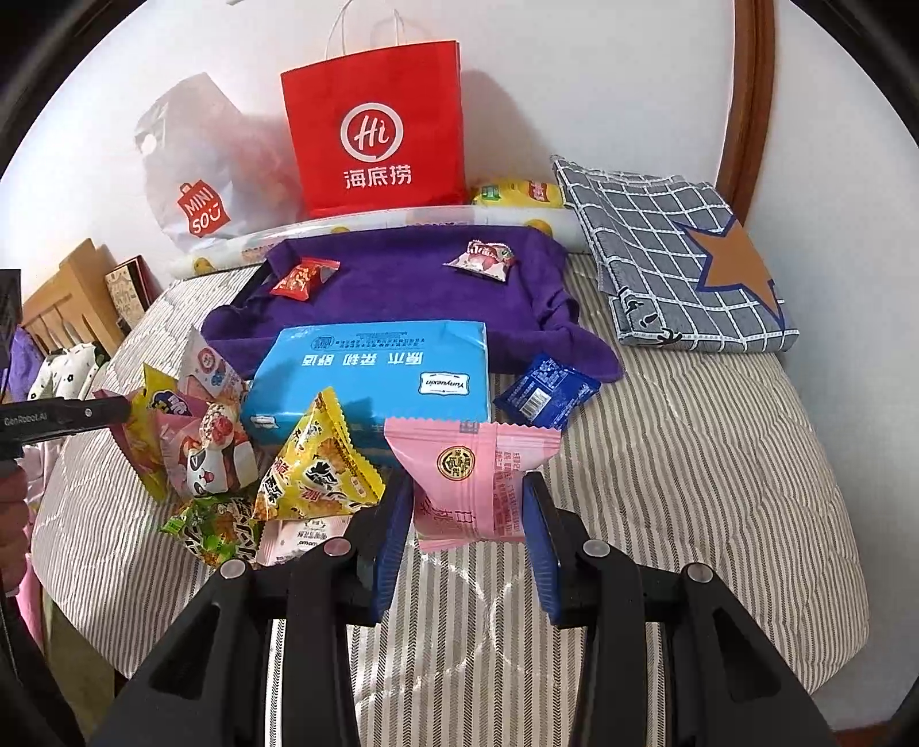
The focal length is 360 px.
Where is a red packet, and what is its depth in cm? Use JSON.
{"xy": [302, 279], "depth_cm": 34.5}
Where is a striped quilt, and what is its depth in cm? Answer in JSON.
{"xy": [690, 489], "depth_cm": 20.7}
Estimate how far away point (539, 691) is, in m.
0.135
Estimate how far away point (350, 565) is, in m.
0.074
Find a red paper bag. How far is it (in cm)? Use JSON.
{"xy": [379, 127], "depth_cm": 34.0}
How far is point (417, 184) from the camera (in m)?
0.401
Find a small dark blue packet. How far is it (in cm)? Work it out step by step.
Position in the image: (546, 397)
Endpoints: (523, 374), (569, 415)
Size in pixels = √((569 − 523)² + (415 − 374)²) = 62 px
Physical size ≈ 4.4 cm
Depth = focal length × physical size ÷ size in pixels = 360 × 4.4 ÷ 62 = 25.5 cm
